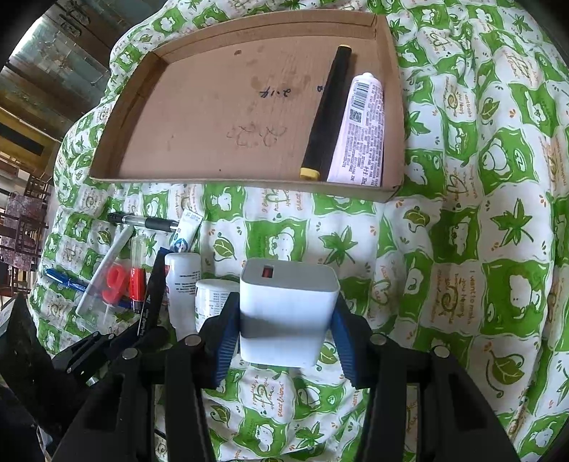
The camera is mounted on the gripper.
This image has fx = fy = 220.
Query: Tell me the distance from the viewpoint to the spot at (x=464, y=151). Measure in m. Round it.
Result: roughly 0.12 m
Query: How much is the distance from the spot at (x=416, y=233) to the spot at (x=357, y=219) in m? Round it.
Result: roughly 0.04 m
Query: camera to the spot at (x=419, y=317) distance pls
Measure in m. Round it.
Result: roughly 0.10 m
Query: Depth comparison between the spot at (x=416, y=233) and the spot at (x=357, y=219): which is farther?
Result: the spot at (x=357, y=219)
